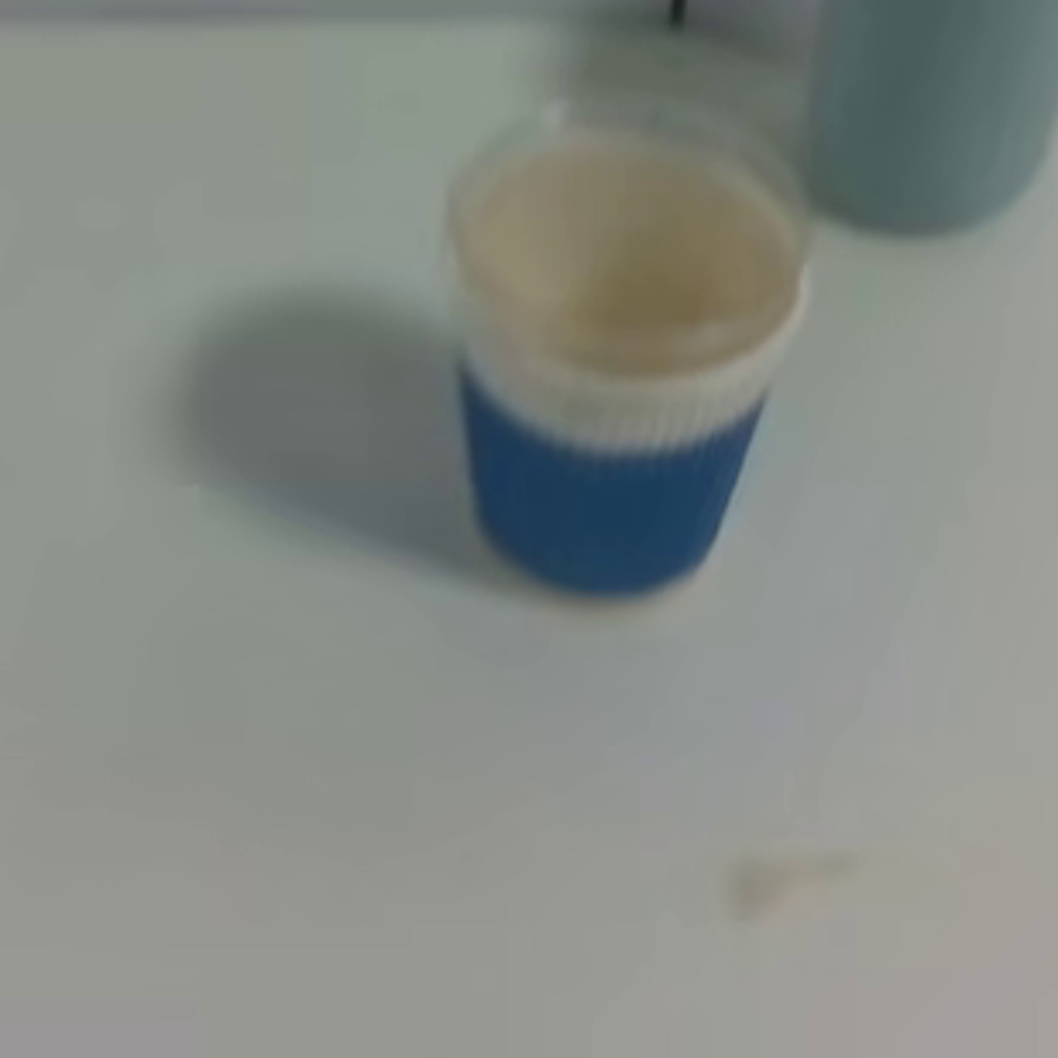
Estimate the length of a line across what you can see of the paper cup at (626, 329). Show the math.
Physical size ≈ 11.0 cm
Opposite edges: (626, 104), (626, 592)
Size in pixels = 592 − 104 = 488 px
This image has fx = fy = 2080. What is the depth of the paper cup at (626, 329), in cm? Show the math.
Depth = focal length × physical size ÷ size in pixels = 2080 × 11.0 ÷ 488 = 46.9 cm
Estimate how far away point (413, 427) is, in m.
0.508
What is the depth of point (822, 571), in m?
0.474
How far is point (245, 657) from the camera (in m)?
0.448
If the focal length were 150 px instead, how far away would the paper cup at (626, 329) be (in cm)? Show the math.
Depth = focal length × physical size ÷ size in pixels = 150 × 11.0 ÷ 488 = 3.4 cm
